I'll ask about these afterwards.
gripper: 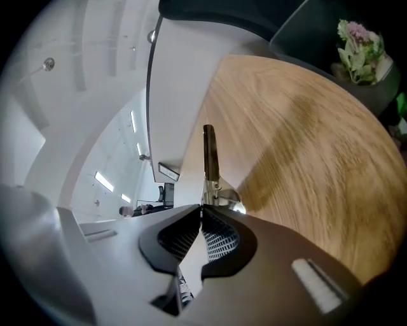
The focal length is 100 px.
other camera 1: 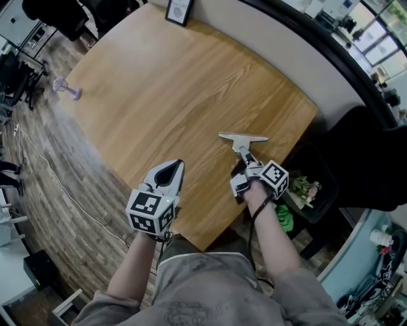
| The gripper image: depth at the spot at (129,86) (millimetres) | 2062 |
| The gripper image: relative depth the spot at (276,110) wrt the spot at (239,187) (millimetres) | -49 |
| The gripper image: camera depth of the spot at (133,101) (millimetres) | 3698 |
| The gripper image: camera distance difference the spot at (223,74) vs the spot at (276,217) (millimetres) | 151 |
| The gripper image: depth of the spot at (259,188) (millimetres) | 104 |
